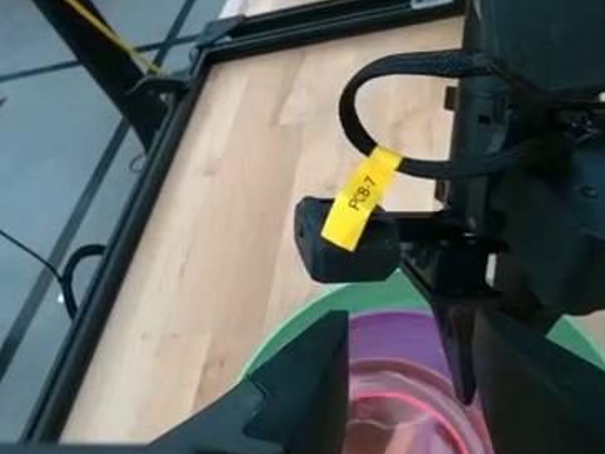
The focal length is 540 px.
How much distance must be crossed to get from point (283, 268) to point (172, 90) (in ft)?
1.148

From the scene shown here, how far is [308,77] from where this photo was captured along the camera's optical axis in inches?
26.54

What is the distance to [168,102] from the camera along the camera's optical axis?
2.345 ft

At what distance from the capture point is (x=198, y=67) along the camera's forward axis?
74.9cm

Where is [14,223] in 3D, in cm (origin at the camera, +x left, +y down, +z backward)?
(119.0, -1.1, -237.9)

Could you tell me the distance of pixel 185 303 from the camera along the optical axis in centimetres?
49.9

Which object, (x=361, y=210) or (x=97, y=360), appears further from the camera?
(x=97, y=360)

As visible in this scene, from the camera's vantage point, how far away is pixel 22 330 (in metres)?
1.981

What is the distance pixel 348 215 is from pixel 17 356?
2012mm

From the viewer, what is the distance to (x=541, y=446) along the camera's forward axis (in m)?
0.072

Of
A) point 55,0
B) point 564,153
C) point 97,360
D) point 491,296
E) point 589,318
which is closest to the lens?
point 564,153

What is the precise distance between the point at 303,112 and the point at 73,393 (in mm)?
371

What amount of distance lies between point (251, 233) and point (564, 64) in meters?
0.416

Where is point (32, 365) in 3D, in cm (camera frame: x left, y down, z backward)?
(88.3, 45.6, -185.4)

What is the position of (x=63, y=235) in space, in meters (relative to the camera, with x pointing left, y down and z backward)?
(0.922, 0.035, -2.211)

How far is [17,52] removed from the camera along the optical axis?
3.620m

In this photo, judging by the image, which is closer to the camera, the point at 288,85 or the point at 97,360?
the point at 97,360

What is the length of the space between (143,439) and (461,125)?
0.342 m

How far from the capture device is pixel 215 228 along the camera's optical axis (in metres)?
0.551

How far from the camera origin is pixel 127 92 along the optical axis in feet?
5.912

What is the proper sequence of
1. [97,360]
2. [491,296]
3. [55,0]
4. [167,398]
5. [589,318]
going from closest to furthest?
[491,296] → [589,318] → [167,398] → [97,360] → [55,0]

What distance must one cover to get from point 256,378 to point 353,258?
0.127 meters

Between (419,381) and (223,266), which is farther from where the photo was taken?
(223,266)
